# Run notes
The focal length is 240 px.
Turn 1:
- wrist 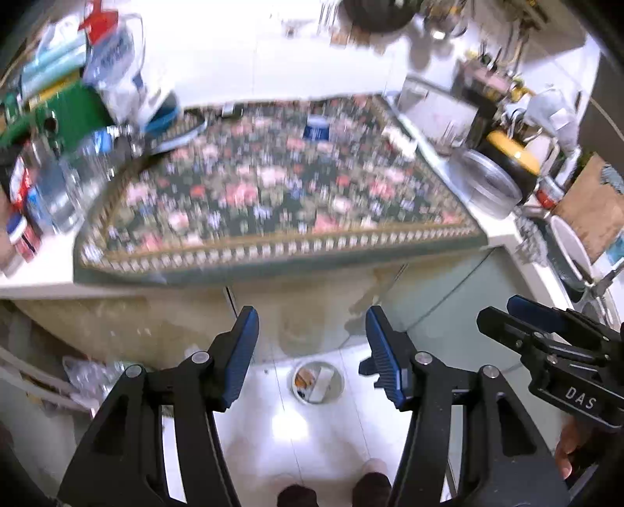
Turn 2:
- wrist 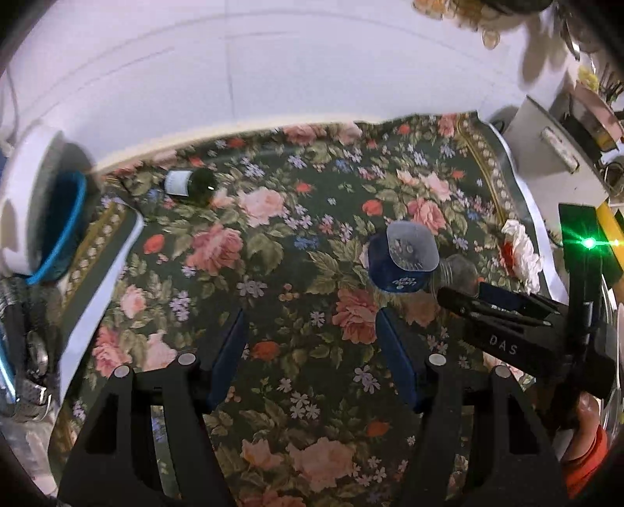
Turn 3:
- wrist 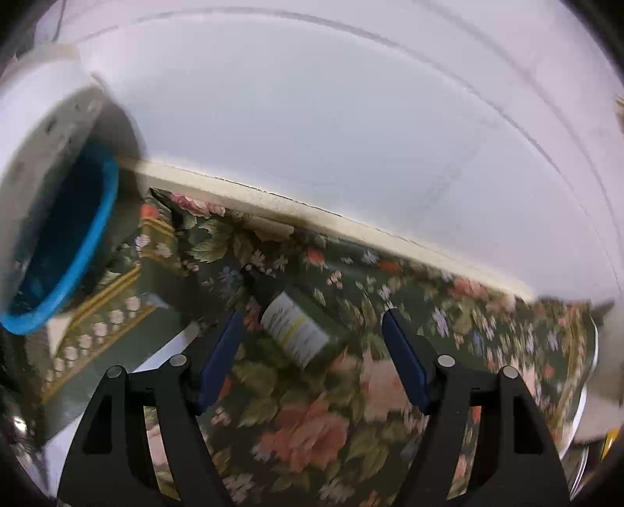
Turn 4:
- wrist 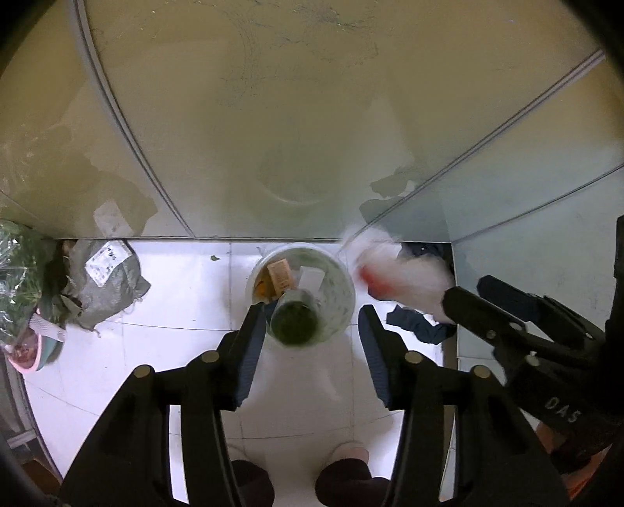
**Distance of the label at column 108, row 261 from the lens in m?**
approx. 0.393 meters

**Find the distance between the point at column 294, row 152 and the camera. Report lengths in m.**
approx. 0.220 meters

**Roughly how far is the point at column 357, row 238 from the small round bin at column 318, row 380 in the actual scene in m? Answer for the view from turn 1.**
approx. 0.661 meters

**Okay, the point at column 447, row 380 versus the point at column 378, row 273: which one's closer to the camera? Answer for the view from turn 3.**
the point at column 447, row 380

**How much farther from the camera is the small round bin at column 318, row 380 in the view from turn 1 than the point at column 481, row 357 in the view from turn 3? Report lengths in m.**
0.596 meters

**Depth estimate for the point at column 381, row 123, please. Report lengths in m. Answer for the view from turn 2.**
approx. 0.298 meters

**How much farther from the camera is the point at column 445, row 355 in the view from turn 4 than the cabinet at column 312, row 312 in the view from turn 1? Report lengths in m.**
0.101 meters

